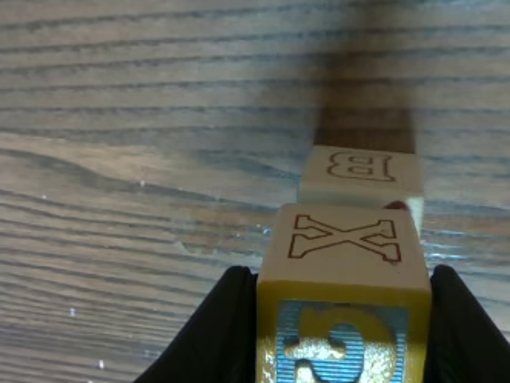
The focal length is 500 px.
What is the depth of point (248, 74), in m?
0.144
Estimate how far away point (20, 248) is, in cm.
16.8
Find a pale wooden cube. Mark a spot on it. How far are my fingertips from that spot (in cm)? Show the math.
Where the fingertips would meet: pixel (322, 298), depth ≈ 9.5 cm
Pale wooden cube: pixel (344, 288), depth ≈ 8.2 cm
Ahead = object depth − fingertip depth = 8.2 − 9.5 = -1.3 cm
Right of the fingertips ≈ 0.4 cm
Down from the fingertips ≈ -0.6 cm
Total distance = √(ahead² + right² + down²) = √((-1.3)² + 0.4² + (-0.6)²) = 1.5 cm
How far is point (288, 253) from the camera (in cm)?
9.1
